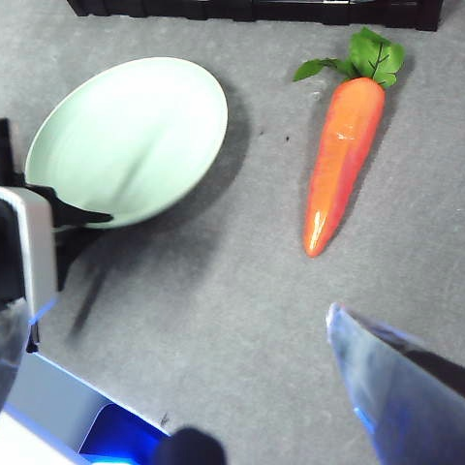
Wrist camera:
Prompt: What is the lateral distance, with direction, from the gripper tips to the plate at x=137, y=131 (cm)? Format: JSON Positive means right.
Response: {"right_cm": -4.4}

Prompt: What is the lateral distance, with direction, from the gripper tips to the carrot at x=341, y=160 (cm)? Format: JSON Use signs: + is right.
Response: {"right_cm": 11.7}

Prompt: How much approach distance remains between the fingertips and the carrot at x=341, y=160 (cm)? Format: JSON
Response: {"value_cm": 20.1}

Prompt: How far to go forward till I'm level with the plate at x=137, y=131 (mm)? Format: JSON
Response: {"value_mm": 324}

